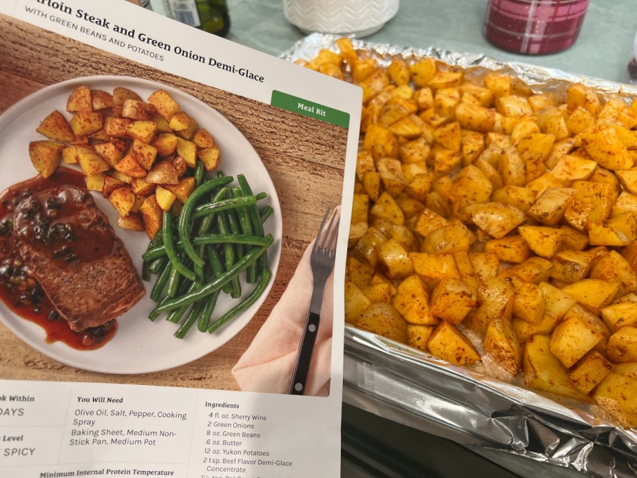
**Question:** How far away from the viewer does the seasoned potato cube at (546, 370) sit, in centimeters? Round it. Reply in plain English.
**Answer:** That's 26 cm.

**Question:** depth from camera for point (25, 350)
Answer in centimeters. Round it. Reply in plain English.
**Answer:** Looks like 20 cm.

**Question:** Relative to the camera, is point (356, 281) nearer than point (60, 139)? (yes/no)
**Answer:** No.

**Question:** Estimate how far from the lens point (232, 386) is. Answer in centimeters. Round it. Reply in plain English.
**Answer:** I'd estimate 21 cm.

**Question:** Say how far point (232, 386) is from the seasoned potato cube at (546, 370). Answer in centimeters. Round it. Reply in plain English.
**Answer:** That's roughly 13 cm.

**Question:** Point (25, 350) to point (356, 281), how far, in centimeters? Round it. Reply in plain English.
**Answer:** My estimate is 14 cm.

